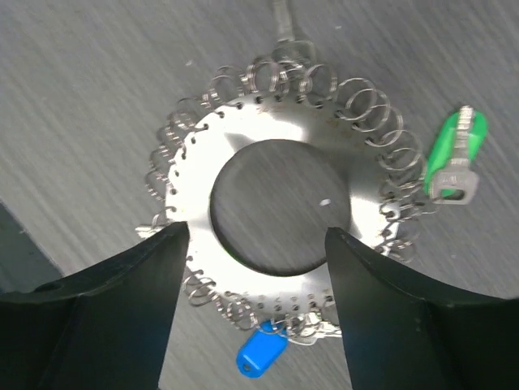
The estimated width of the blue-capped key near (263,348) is 2.2 cm.
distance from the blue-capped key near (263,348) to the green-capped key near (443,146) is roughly 16.8 cm
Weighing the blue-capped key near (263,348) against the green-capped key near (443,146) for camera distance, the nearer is the green-capped key.
